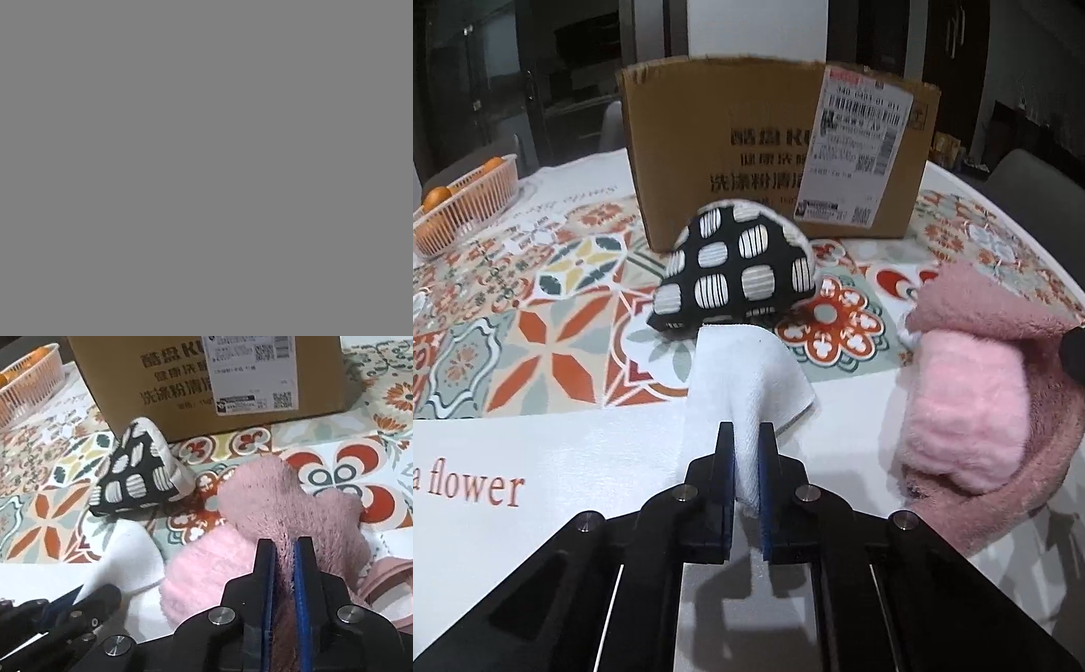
Tell me the distance between the spot at pixel (20, 635) and the spot at pixel (67, 650). (Unit: centimetres) Digits only.
Answer: 5.1
Tell me the distance between the fuzzy dusty-pink towel located at (272, 497) and the spot at pixel (71, 537). (Unit: centimetres) Digits only.
Answer: 20.8
Tell me the distance between the spot at pixel (286, 414) and the spot at pixel (371, 375). (Unit: centimetres) Digits only.
Answer: 11.4
Tell me the distance between the spot at pixel (412, 349) and the spot at pixel (321, 664). (Unit: centimetres) Digits only.
Answer: 39.6
Estimate how far from the lens the fuzzy dusty-pink towel located at (272, 497) is. (Unit: centimetres) Digits only.
Answer: 15.6
What is the depth value of the spot at pixel (20, 635)? (Unit: centimetres) Digits only.
Answer: 16.6
In this picture, how far from the camera is the spot at pixel (371, 375)? (Unit: centimetres) Digits only.
Answer: 31.0
Nearer to camera: the spot at pixel (67, 650), or the spot at pixel (71, 537)?
Answer: spot at pixel (67, 650)
